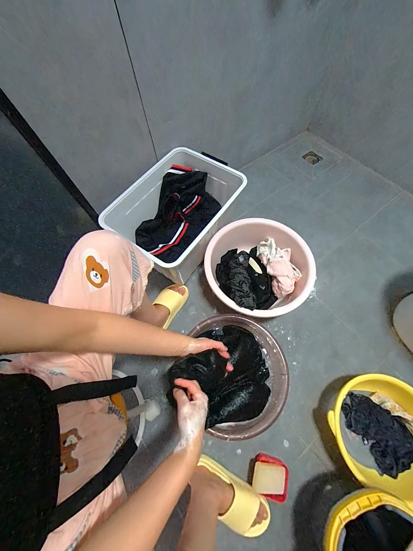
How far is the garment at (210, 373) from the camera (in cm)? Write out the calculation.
Edges: (167, 376), (269, 376)
Real size ≈ 31.7 cm
Size in pixels = 269 - 167 = 102 px
Focal length ≈ 200 px
Distance from the camera = focal length × real size / size in pixels = 200 × 31.7 / 102 = 62.2 cm
